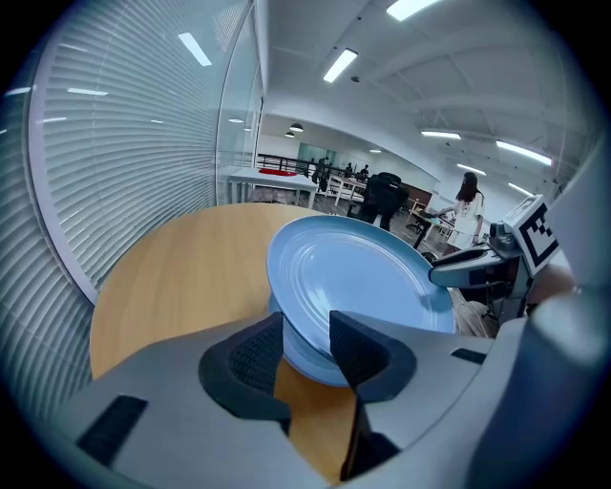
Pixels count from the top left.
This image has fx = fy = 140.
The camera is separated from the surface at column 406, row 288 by 0.16 m.
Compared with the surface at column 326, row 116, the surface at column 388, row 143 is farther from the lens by 0.76 m.
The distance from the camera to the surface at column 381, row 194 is 1.52 m.
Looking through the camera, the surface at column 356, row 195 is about 5.25 m away.
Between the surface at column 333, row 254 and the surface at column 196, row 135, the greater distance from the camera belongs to the surface at column 196, row 135.
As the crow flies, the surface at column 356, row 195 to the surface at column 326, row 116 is 2.95 m.
